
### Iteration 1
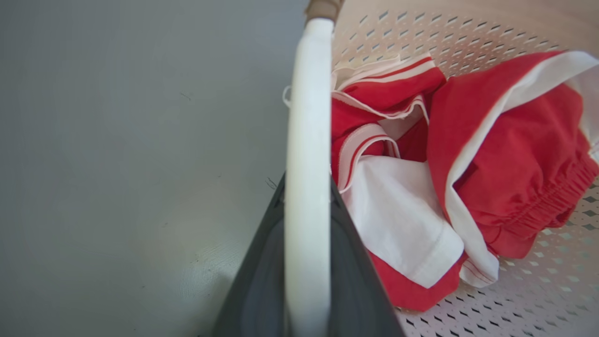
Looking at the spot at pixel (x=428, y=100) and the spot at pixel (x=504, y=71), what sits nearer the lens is the spot at pixel (x=504, y=71).

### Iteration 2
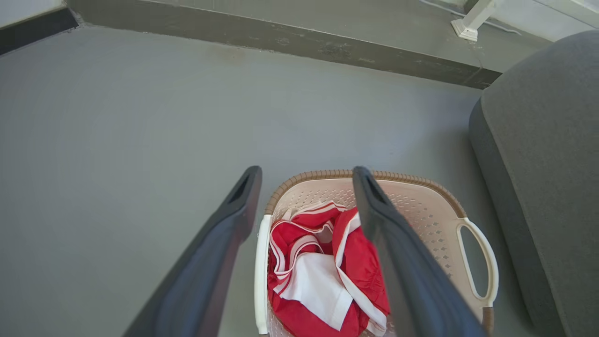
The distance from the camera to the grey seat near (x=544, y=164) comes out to 0.361 meters.
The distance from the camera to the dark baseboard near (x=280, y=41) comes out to 0.537 meters.
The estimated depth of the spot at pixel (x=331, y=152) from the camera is 0.474 meters.

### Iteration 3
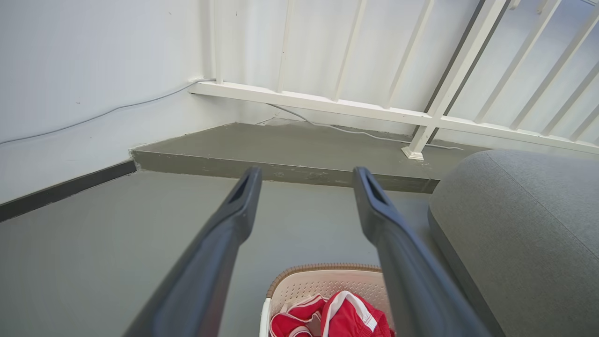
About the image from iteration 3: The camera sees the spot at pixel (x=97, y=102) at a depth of 0.538 meters.
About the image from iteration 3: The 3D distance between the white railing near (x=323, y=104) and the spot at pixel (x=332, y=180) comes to 0.263 meters.
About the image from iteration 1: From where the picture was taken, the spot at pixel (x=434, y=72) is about 0.150 meters away.
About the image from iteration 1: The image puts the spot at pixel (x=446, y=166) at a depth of 0.139 meters.
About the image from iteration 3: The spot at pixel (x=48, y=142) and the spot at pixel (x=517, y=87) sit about 1.467 meters from each other.
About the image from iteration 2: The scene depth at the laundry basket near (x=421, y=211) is 0.352 meters.
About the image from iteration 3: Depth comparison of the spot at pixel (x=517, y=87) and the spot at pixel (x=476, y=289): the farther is the spot at pixel (x=517, y=87).
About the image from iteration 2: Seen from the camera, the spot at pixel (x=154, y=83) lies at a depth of 0.454 meters.
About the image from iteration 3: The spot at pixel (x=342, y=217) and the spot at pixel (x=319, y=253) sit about 0.156 meters from each other.
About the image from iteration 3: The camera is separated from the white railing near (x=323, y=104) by 0.771 meters.
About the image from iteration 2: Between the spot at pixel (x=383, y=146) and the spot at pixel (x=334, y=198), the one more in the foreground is the spot at pixel (x=334, y=198).
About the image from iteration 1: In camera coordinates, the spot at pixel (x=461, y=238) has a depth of 0.150 meters.
